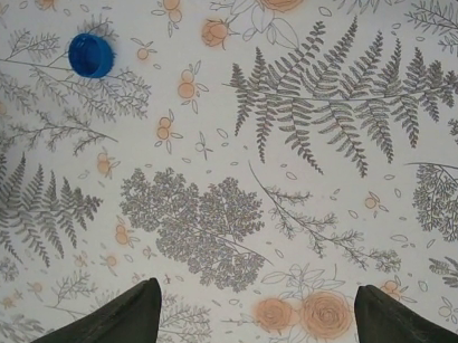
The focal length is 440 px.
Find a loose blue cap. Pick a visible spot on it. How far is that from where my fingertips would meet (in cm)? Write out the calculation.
Where the fingertips would meet: pixel (257, 291), depth ≈ 14.9 cm
Loose blue cap: pixel (91, 55), depth ≈ 33.0 cm
Forward = object depth − fingertip depth = 33.0 − 14.9 = 18.1 cm
Right of the fingertips ≈ -12.8 cm
Down from the fingertips ≈ -15.5 cm
Straight-line distance = √(forward² + right² + down²) = √(18.1² + (-12.8)² + (-15.5)²) = 27.0 cm
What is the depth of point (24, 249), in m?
0.40
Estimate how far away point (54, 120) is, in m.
0.36
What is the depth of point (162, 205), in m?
0.35
